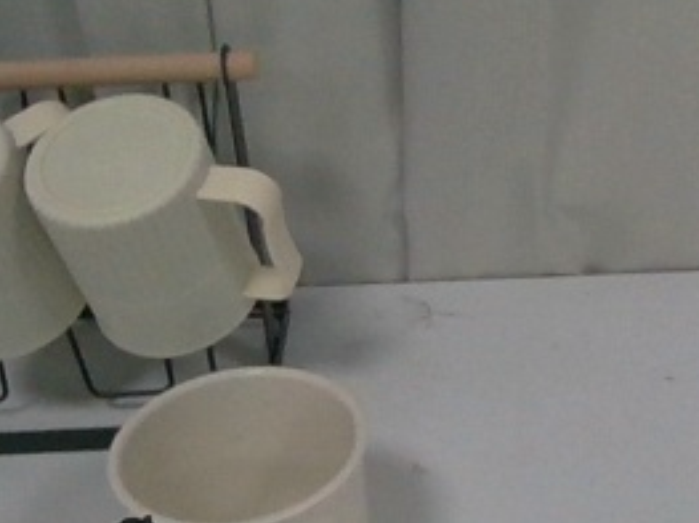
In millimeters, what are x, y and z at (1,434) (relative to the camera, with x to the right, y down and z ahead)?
(-169, 85, 535)

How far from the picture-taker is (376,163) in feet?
1.946

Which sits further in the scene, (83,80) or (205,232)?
(83,80)

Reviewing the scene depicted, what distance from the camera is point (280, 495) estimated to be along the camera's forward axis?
46.3cm

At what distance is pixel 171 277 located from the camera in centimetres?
45.9

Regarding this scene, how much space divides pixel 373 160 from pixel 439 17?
0.094 m

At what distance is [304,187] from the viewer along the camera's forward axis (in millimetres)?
605

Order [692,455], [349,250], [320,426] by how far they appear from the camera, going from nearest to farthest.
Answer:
[320,426] → [692,455] → [349,250]

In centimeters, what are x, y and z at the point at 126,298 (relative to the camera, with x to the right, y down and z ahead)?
(-9.4, 1.6, 46.4)

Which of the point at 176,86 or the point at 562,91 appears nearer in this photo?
the point at 176,86

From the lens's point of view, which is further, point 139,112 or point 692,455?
point 692,455

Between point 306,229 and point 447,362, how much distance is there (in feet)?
0.387

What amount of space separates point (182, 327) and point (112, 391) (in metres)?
0.092

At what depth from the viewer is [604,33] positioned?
1.775 feet

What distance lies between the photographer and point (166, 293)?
46.5cm

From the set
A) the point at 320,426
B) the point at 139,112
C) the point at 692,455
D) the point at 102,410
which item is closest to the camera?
the point at 320,426

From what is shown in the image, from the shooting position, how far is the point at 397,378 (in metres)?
0.564

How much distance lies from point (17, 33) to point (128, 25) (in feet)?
0.208

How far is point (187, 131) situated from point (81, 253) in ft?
0.216

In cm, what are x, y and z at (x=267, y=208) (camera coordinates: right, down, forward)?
(-3.3, -2.2, 44.3)

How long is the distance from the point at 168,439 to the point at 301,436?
5.3 cm

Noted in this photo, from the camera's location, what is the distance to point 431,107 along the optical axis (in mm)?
567

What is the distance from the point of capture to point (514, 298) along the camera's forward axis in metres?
0.624
